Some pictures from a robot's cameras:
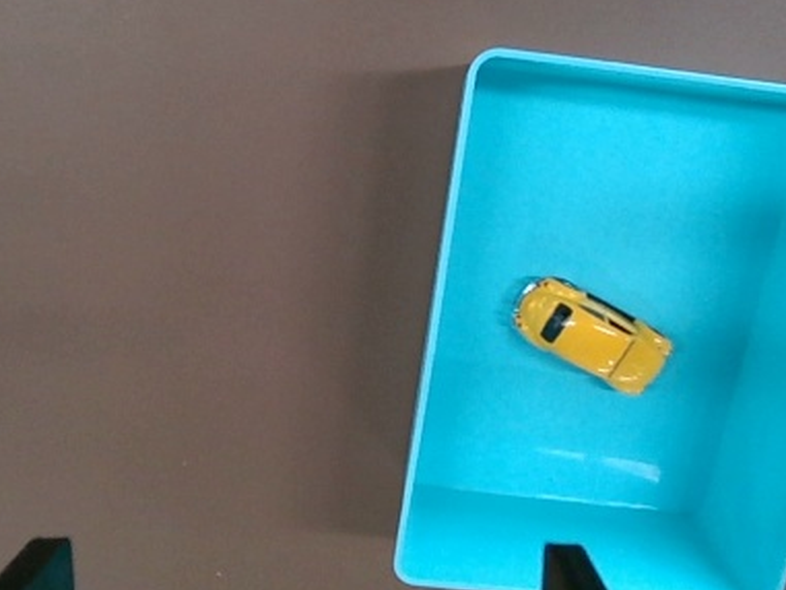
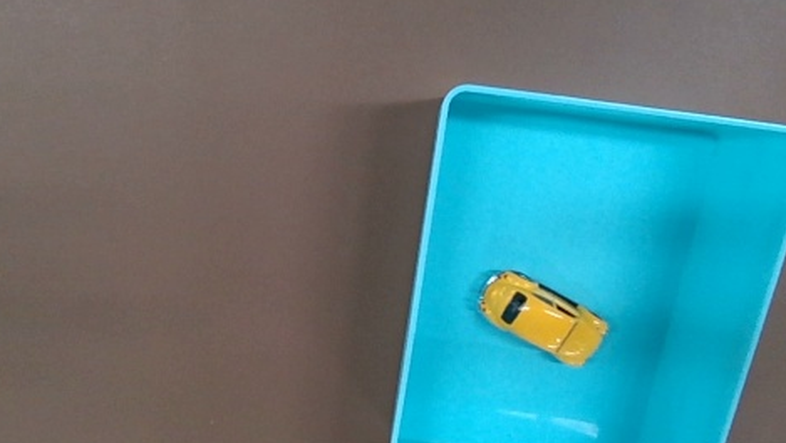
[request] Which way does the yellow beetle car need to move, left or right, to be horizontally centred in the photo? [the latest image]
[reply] left
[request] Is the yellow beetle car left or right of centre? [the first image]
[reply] right
